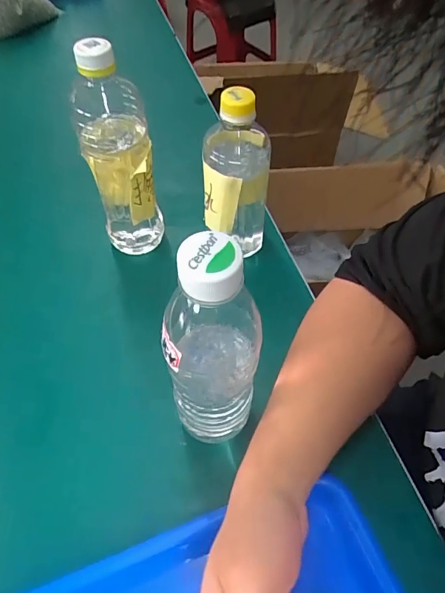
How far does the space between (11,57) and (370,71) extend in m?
0.768

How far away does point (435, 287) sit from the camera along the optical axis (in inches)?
12.36

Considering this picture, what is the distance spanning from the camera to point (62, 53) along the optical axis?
2.765 feet

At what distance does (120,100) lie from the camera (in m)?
0.371

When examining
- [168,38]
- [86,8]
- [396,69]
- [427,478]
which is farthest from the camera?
[396,69]

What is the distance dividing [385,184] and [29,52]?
858mm

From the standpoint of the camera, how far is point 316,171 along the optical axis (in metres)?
1.038

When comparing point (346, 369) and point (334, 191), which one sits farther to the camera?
point (334, 191)

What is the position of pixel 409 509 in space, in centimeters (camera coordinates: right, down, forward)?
(15.1, 17.3, 33.4)

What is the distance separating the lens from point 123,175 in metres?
0.401

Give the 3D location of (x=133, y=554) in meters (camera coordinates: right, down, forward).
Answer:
(-0.064, 0.187, 0.298)

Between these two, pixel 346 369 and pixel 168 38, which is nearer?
pixel 346 369

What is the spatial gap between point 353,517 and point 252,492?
0.110 metres

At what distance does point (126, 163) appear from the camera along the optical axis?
39.0cm

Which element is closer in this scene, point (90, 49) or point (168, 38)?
point (90, 49)

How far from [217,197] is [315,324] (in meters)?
0.158

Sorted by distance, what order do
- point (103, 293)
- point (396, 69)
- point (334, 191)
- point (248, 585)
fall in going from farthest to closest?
1. point (334, 191)
2. point (396, 69)
3. point (103, 293)
4. point (248, 585)

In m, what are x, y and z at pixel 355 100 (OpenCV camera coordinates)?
(0.339, -0.497, 1.047)

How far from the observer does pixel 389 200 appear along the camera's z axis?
43.69 inches

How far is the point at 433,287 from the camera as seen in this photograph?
0.315 metres

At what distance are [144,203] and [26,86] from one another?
0.515 metres

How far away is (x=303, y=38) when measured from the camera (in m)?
1.899

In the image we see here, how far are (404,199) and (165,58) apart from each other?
708 millimetres
